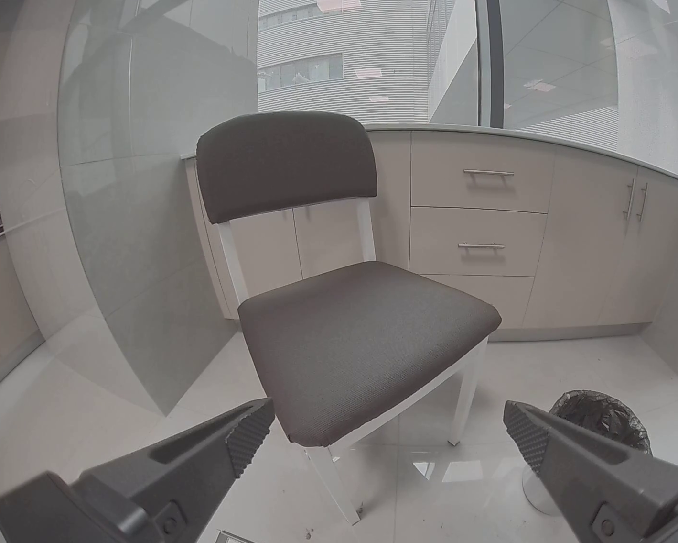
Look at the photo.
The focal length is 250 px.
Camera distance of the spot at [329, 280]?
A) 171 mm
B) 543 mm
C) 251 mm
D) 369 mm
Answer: B)
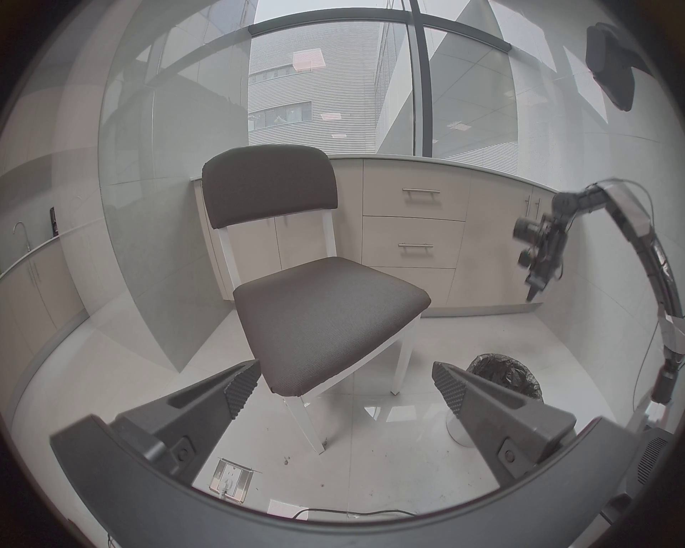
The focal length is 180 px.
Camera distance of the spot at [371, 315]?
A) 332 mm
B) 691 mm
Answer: A)
